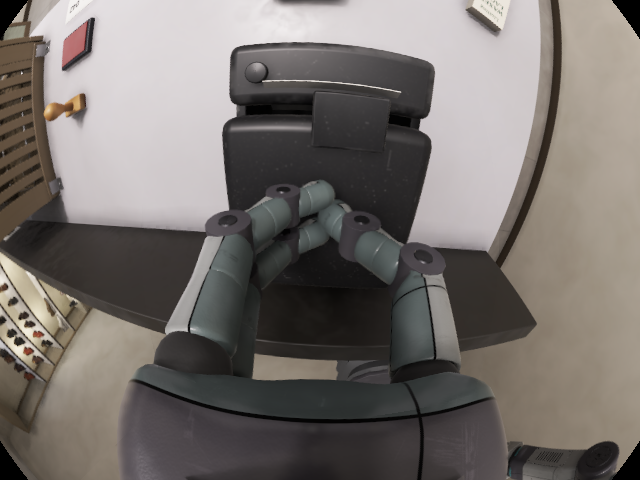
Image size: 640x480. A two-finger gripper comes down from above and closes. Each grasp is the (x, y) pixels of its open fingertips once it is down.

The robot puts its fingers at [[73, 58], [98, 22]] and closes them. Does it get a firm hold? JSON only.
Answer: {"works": false, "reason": "finger_hits_object"}

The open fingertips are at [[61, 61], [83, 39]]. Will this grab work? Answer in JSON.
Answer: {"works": false, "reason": "finger_hits_object"}

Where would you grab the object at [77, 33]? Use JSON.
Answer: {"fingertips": [[83, 61], [92, 15]]}

